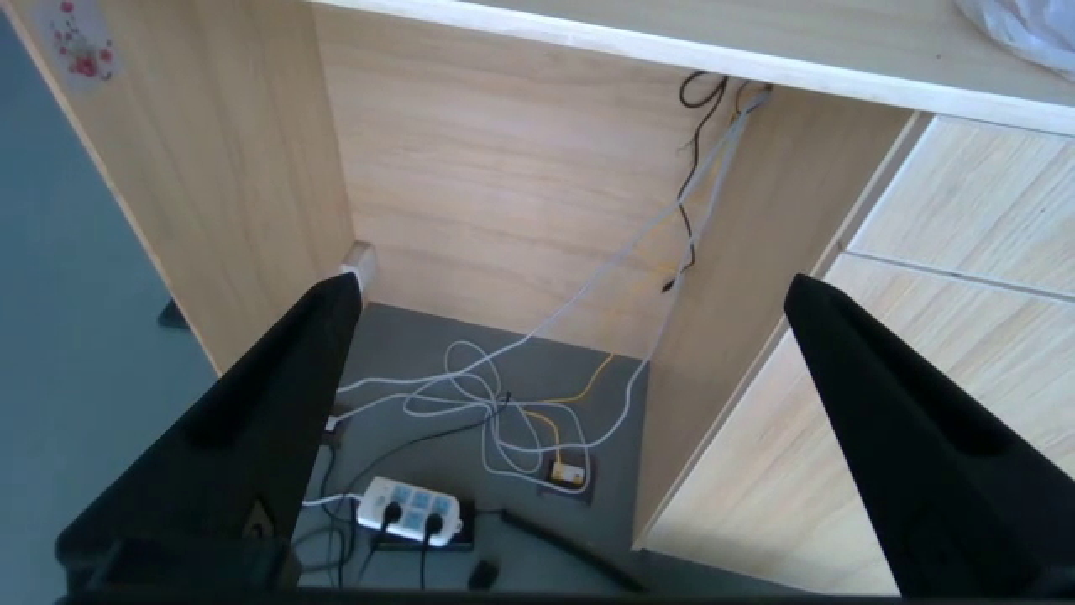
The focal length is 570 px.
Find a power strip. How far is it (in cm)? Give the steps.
Location: (412, 503)
Edge pixels: (404, 536), (417, 488)
Size in the image = sqrt((417 - 404)^2 + (536 - 488)^2) = 50 px
Actual size: about 8.7 cm
Depth = focal length * actual size / size in the image = 570 * 8.7 / 50 = 99.2 cm
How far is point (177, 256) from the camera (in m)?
0.74
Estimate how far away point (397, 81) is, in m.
0.97
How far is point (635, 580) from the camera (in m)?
1.08
